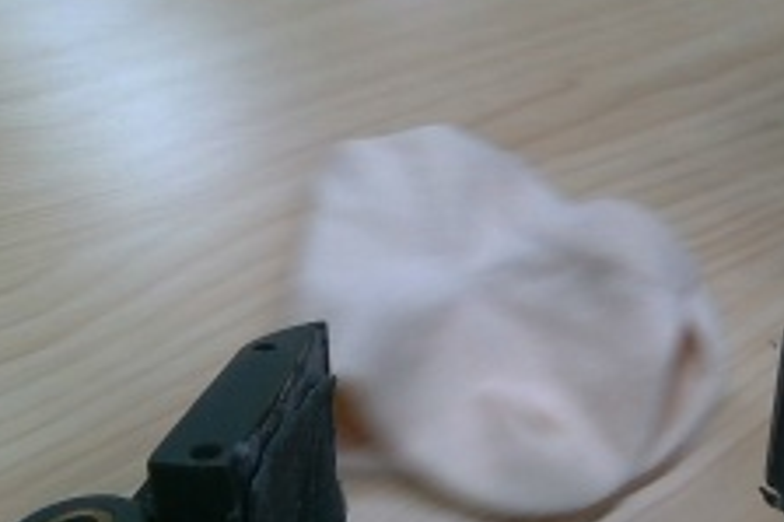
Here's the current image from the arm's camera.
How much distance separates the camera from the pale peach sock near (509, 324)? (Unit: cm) 16.5 cm
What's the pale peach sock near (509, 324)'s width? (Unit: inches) 3.8 in
